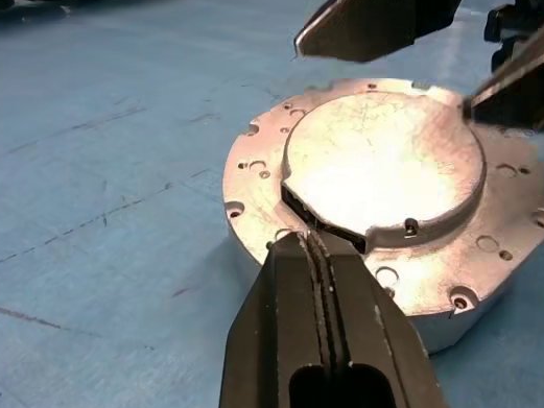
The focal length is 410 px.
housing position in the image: (x=458, y=327)
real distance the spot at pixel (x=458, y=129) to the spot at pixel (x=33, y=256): 15.5 centimeters
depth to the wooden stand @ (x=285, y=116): not in view
